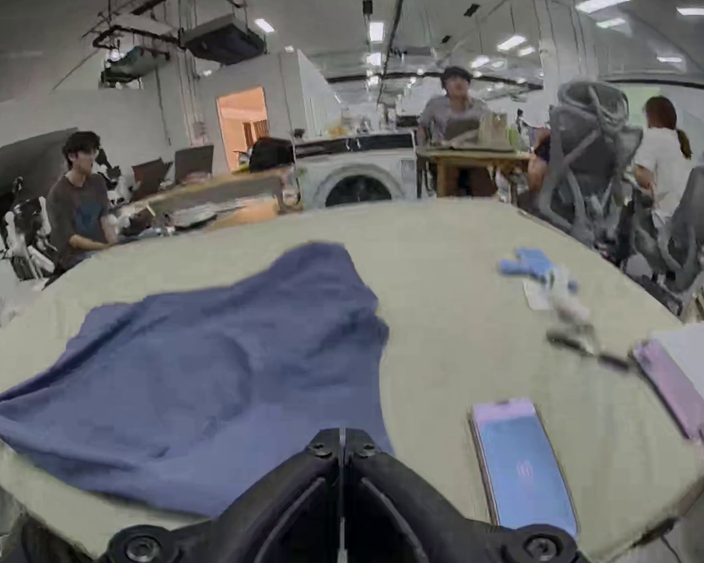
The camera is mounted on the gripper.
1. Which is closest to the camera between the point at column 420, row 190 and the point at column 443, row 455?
The point at column 443, row 455
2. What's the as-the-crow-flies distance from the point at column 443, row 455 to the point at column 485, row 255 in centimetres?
46.7 cm
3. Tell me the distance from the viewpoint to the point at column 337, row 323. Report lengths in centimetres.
37.5 cm
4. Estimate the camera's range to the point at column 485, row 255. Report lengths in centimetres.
57.6 cm
